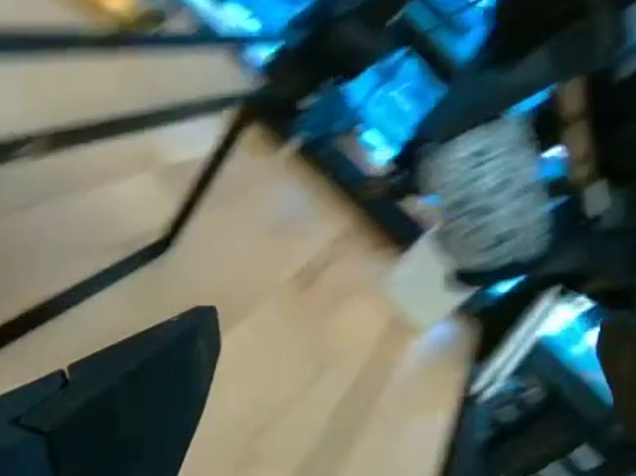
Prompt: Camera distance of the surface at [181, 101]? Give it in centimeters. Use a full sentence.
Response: Along the camera's viewing axis, the surface at [181, 101] is 24.9 centimeters out.

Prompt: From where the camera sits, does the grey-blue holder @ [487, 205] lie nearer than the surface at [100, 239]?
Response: yes

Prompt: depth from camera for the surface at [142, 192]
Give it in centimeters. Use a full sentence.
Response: The distance from the camera to the surface at [142, 192] comes out to 42.0 centimeters.

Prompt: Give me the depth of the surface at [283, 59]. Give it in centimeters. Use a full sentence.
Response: The depth of the surface at [283, 59] is 58.6 centimeters.

